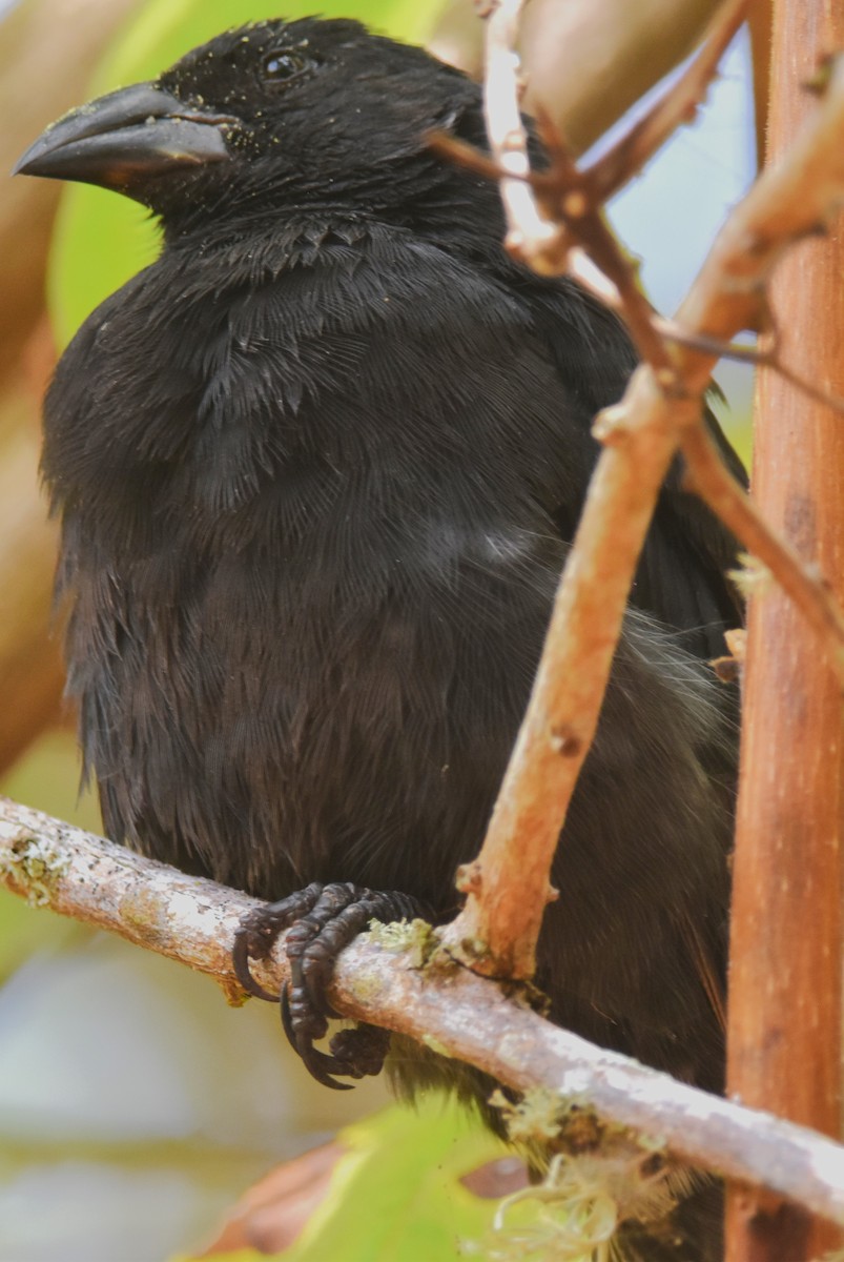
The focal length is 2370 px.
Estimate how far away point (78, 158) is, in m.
0.198
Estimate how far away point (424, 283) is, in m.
0.182
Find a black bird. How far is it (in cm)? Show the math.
Location: (372, 541)
Edges: (178, 63), (655, 1256)
Apparent size = sqrt((655 - 178)^2 + (1256 - 63)^2) = 1285 px
True size ≈ 9.8 cm
Distance from the camera = focal length * true size / apparent size = 2370 * 9.8 / 1285 = 18.1 cm
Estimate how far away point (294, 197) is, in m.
0.197
